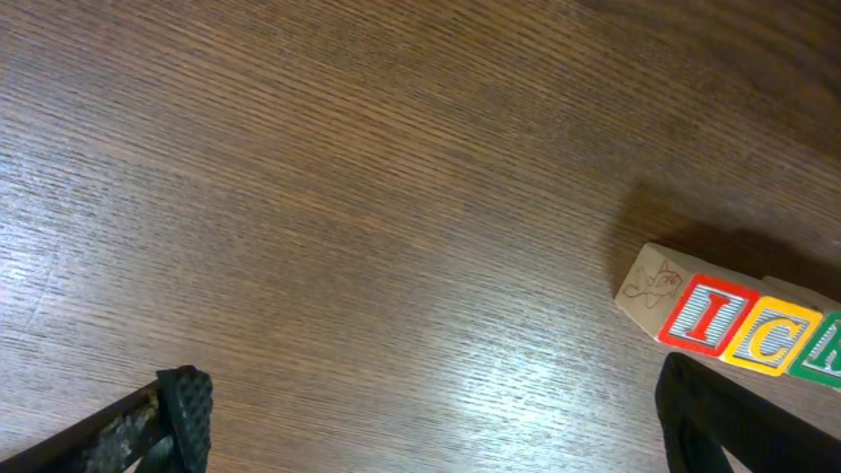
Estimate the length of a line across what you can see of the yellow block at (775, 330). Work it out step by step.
Real size ≈ 2.9 cm
Edges: (751, 368), (794, 303)
Size in the image = sqrt((794 - 751)^2 + (368 - 303)^2) = 78 px
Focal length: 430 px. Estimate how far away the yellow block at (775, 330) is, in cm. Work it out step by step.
Distance from the camera = focal length * real size / size in the image = 430 * 2.9 / 78 = 16.0 cm
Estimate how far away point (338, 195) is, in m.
0.16
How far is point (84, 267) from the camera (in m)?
0.16
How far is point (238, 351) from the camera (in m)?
0.18
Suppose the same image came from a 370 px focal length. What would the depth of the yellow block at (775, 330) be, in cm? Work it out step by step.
Distance from the camera = focal length * real size / size in the image = 370 * 2.9 / 78 = 13.8 cm
